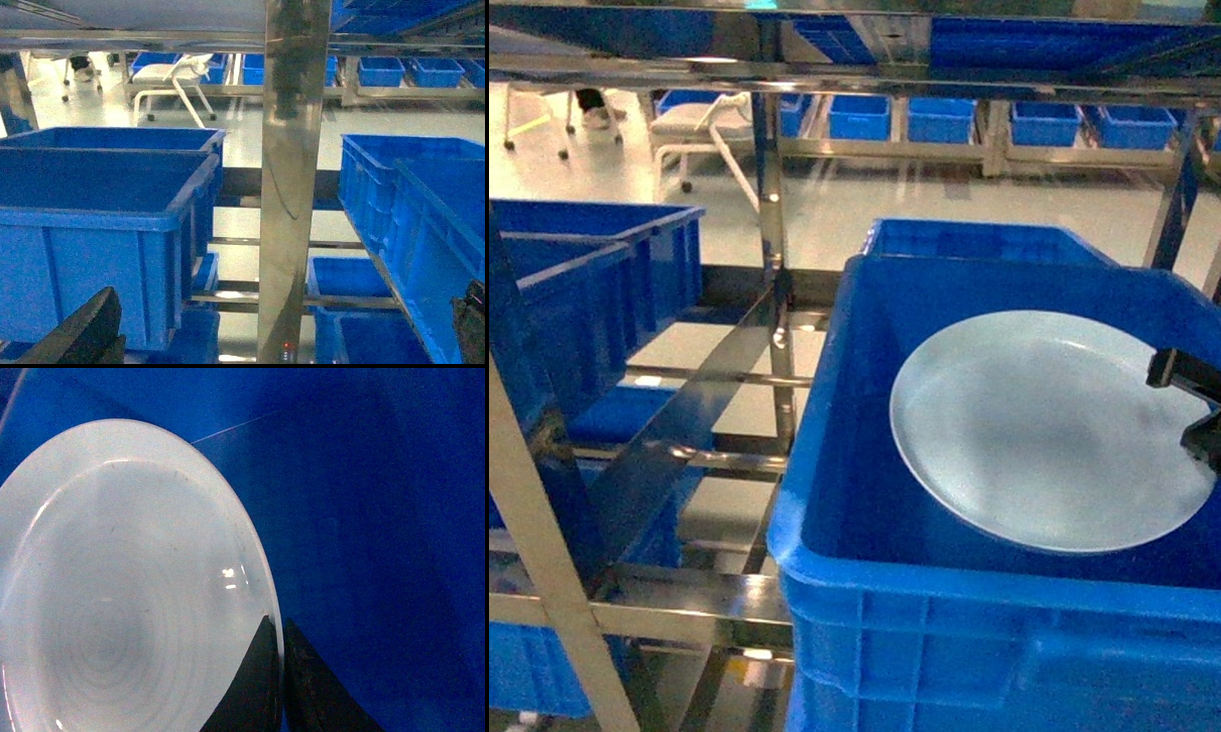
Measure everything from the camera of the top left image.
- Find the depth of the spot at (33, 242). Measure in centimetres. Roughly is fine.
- around 42 centimetres
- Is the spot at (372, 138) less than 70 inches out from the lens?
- yes
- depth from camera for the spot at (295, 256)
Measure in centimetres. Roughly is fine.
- around 31 centimetres
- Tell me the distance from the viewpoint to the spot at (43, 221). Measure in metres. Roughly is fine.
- around 0.40 metres
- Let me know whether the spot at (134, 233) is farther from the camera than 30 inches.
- no
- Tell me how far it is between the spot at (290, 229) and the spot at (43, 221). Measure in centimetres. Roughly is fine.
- around 25 centimetres
